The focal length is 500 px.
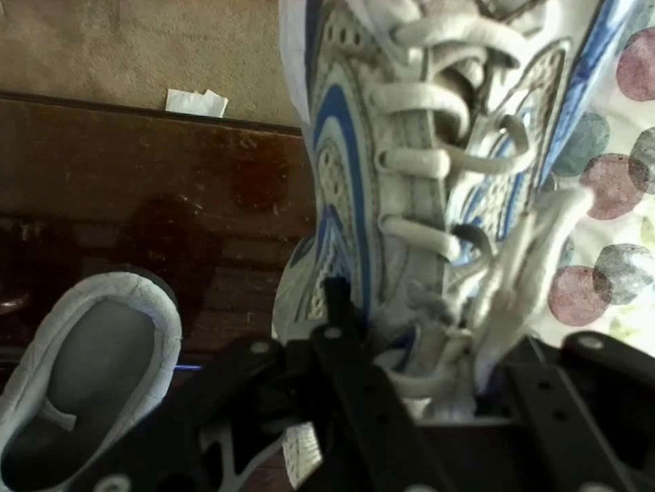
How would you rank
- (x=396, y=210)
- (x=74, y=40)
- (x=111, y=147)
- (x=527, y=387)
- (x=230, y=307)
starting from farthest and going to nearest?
(x=74, y=40)
(x=230, y=307)
(x=111, y=147)
(x=396, y=210)
(x=527, y=387)

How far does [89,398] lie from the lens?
328 mm

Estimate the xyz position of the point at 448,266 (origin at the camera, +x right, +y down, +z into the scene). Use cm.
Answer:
(2.8, 0.5, 11.9)

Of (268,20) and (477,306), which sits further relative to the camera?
(268,20)

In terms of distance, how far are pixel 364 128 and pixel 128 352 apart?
0.274 m

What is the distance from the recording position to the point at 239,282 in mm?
524

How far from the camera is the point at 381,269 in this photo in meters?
0.128

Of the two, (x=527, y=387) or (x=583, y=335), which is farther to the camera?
(x=583, y=335)

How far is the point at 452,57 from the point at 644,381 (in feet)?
0.259

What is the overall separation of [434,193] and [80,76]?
47.56 inches

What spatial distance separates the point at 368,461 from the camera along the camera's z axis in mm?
76

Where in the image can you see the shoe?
(350, 157)

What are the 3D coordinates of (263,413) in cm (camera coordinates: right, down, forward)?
(-1.5, 3.9, 11.6)

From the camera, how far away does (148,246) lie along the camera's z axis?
1.626 ft

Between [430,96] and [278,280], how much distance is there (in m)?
0.436

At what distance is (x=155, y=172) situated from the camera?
479mm

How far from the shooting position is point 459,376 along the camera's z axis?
4.84 inches

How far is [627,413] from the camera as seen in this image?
4.52 inches
